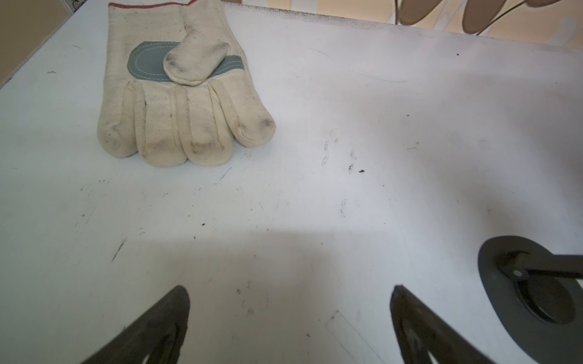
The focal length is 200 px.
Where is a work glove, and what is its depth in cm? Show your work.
Location: (181, 97)
Endpoints: (104, 85), (251, 81)
Span in pixels = sqrt((251 - 104)^2 + (85 - 81)^2) = 147 px
Real span: about 13.1 cm
Depth = focal length * real span / span in pixels = 200 * 13.1 / 147 = 17.8 cm
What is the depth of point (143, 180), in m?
0.156
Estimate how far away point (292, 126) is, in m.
0.199
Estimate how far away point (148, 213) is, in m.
0.144
